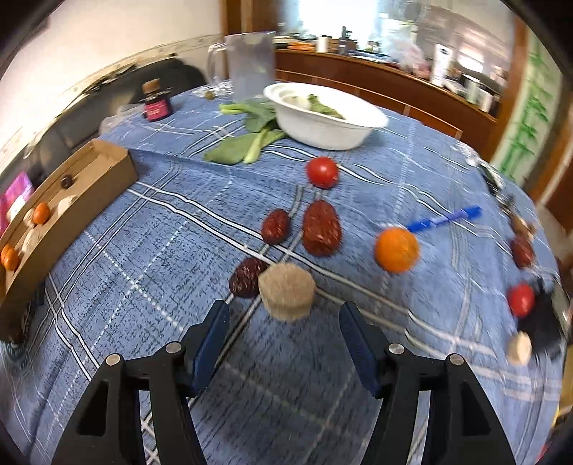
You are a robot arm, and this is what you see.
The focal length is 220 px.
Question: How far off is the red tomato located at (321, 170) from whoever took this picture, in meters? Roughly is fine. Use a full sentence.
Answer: The depth of the red tomato located at (321, 170) is 0.18 m.

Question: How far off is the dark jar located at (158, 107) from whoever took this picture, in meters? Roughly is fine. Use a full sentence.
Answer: The depth of the dark jar located at (158, 107) is 0.32 m.

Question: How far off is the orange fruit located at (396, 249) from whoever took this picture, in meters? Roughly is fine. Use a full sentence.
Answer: The depth of the orange fruit located at (396, 249) is 0.13 m.

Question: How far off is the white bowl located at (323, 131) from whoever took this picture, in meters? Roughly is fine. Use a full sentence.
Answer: The depth of the white bowl located at (323, 131) is 0.20 m.

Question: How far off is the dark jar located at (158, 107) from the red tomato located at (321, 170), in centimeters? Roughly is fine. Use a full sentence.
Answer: A string stretched from the red tomato located at (321, 170) to the dark jar located at (158, 107) would measure 37 cm.

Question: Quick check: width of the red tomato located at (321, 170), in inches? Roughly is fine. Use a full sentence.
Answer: For the red tomato located at (321, 170), the width is 1 in.

